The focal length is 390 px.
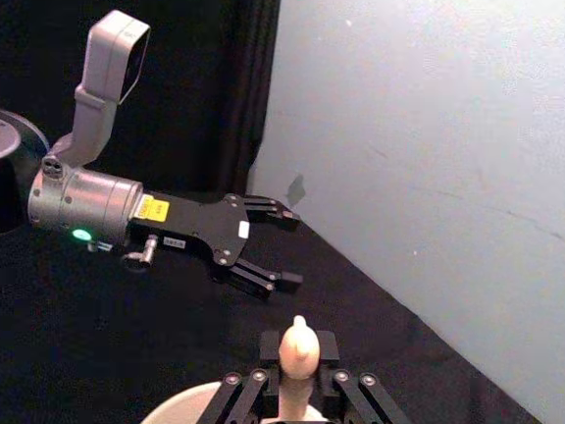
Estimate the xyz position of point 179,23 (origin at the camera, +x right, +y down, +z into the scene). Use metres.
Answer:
(-0.224, -0.413, 0.848)

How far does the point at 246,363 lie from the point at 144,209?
0.574 feet

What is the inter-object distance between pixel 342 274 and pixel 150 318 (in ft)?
0.990

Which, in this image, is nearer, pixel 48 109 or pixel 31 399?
pixel 31 399

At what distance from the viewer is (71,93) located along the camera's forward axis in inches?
32.09

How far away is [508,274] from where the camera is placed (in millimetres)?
420

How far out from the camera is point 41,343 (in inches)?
13.06

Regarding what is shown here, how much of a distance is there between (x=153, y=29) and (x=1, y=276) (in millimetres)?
628

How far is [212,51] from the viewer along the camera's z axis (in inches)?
35.28

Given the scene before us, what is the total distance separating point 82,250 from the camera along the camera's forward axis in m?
0.489

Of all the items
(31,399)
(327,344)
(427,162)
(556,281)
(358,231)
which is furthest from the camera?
(358,231)

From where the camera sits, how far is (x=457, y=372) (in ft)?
1.376

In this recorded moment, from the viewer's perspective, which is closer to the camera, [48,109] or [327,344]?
[327,344]

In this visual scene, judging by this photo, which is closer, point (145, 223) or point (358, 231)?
point (145, 223)

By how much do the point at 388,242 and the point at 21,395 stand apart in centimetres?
47.1

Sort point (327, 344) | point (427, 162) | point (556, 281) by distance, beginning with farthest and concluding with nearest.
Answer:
point (427, 162)
point (556, 281)
point (327, 344)

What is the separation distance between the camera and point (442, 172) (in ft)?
1.629

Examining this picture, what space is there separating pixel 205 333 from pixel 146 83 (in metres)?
0.660

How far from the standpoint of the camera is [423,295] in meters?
0.520

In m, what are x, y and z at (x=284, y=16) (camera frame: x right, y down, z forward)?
(0.005, -0.438, 0.870)

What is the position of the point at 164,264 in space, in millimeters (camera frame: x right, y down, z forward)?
(-155, 69, 504)

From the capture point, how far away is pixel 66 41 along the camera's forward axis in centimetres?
78.0

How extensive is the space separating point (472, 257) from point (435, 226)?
0.216ft
